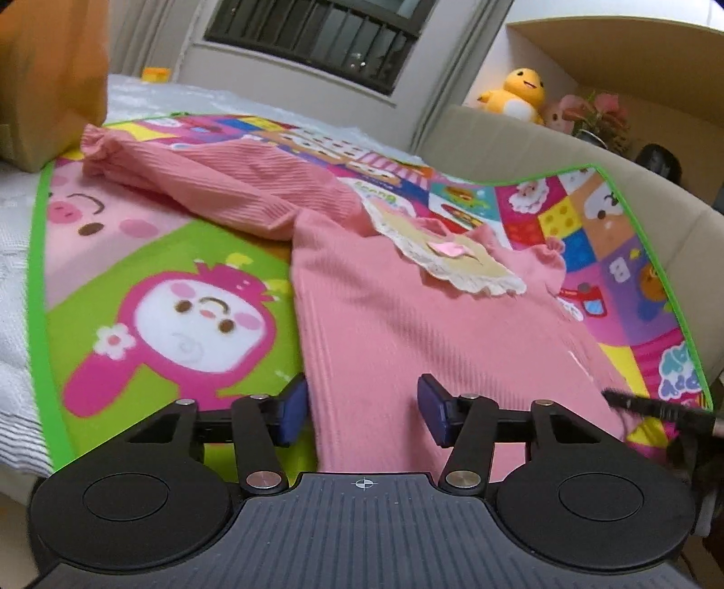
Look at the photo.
depth to the mat near (x=172, y=254): 0.195 m
distance from camera to the spot at pixel (x=99, y=215): 0.190 m
the spot at pixel (x=319, y=463) camera distance: 0.123 m
depth of the spot at pixel (x=564, y=234): 0.631 m
